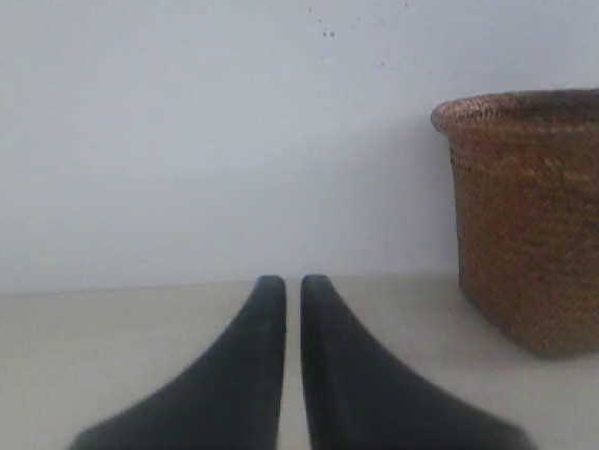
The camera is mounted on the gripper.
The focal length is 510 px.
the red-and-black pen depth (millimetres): red-and-black pen not found
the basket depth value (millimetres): 462
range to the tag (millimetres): not found
